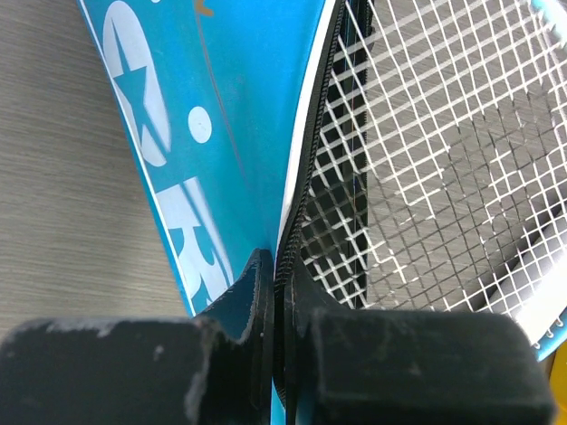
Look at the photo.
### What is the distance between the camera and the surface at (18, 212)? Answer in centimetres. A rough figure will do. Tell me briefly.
The surface at (18, 212) is at a depth of 28 cm.

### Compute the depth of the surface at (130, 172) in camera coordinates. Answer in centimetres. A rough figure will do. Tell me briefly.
The depth of the surface at (130, 172) is 30 cm.

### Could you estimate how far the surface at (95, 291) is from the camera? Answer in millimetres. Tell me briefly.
In camera coordinates, the surface at (95, 291) has a depth of 306 mm.

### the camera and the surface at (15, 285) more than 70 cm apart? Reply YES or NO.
NO

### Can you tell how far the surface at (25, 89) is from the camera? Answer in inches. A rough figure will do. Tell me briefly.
From the lens, the surface at (25, 89) is about 11 in away.

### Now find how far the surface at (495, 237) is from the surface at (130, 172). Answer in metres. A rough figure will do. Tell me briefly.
The Euclidean distance from the surface at (130, 172) to the surface at (495, 237) measures 0.43 m.

